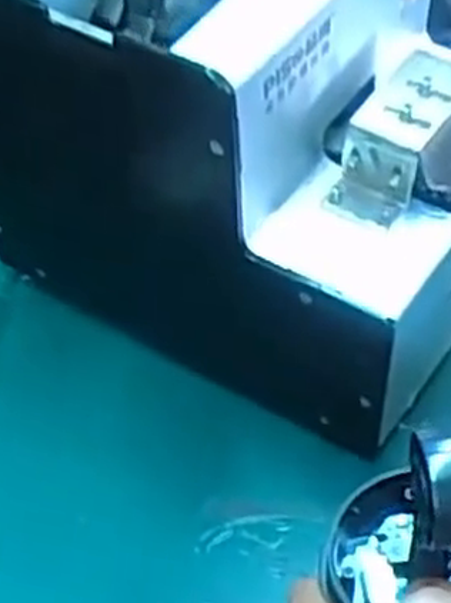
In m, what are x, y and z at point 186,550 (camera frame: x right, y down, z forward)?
(-0.016, 0.101, 0.404)

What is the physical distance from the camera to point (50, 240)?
39.7 cm

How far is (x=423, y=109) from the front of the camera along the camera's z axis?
0.336 metres

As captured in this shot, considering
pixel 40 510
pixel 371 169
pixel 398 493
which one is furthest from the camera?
pixel 40 510

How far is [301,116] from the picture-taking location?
0.345 metres

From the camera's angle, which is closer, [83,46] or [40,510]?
[83,46]

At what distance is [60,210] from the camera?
380 mm

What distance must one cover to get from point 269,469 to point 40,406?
0.309 ft

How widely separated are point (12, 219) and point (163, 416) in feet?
0.318

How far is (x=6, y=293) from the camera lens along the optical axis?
433 millimetres

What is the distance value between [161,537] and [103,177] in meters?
0.148

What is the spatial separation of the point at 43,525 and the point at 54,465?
0.025 metres

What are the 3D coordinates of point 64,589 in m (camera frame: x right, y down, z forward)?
(-0.066, 0.117, 0.401)

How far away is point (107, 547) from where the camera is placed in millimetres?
404

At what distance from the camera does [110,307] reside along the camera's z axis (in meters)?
0.403

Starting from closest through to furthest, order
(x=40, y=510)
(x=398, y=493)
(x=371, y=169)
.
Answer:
(x=398, y=493), (x=371, y=169), (x=40, y=510)

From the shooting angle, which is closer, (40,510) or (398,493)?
(398,493)

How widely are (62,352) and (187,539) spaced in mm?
91

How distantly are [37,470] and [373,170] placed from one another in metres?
0.177

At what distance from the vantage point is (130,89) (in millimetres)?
309

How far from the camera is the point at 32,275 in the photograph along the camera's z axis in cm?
42.4

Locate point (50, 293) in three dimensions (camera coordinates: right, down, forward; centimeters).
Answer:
(-7.3, -0.3, 42.8)

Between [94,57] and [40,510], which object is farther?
[40,510]
